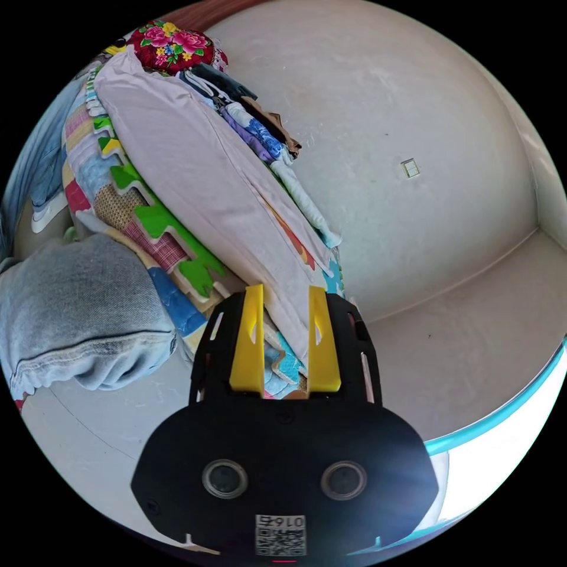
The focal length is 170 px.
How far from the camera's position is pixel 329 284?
0.56 meters

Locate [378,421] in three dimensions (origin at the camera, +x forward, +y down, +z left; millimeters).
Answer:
(41, 45, -32)

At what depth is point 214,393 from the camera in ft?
0.18

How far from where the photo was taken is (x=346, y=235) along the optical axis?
1211 mm

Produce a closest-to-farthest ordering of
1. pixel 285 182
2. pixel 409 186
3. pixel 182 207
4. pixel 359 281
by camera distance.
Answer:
pixel 182 207 < pixel 285 182 < pixel 409 186 < pixel 359 281

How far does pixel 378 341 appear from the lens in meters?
1.51

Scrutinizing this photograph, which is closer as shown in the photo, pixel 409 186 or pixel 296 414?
pixel 296 414

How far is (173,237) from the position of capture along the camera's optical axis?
175 millimetres

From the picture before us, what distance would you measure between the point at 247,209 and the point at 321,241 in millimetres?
516

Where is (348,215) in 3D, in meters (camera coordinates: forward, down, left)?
(1.108, -0.550, -0.455)

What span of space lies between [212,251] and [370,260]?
53.66 inches

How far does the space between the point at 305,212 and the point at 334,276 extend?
1.170 feet

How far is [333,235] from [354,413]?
845mm

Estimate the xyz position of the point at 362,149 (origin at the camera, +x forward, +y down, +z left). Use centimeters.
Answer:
(80.0, -93.0, -50.8)

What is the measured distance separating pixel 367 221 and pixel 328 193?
1.170 ft

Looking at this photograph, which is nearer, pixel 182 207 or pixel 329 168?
pixel 182 207

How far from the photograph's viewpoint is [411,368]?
3.501 feet

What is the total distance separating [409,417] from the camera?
0.80m

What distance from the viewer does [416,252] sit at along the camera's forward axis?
1.14 m

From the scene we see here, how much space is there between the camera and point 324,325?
84 mm

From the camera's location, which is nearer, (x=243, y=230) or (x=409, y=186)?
(x=243, y=230)

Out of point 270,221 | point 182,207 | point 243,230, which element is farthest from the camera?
point 270,221

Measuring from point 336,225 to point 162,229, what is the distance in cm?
121.8
